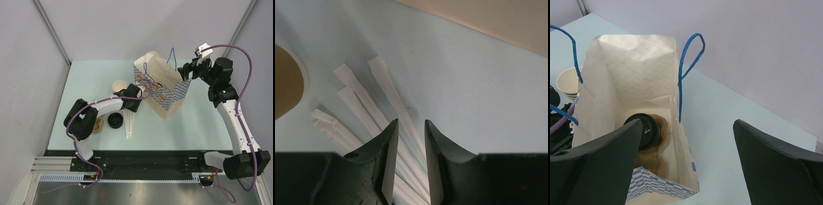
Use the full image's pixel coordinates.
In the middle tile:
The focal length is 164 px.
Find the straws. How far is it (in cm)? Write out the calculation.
Location: (387, 87)
Edges: (373, 58), (423, 159)
Size in pixels = sqrt((423 - 373)**2 + (159 - 58)**2) = 113 px
Physical size ~ 11.5 cm
Depth = focal length * physical size / size in pixels = 164 * 11.5 / 113 = 16.7 cm
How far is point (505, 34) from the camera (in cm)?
14.0
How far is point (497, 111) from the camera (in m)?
0.162
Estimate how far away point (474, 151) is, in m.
0.175
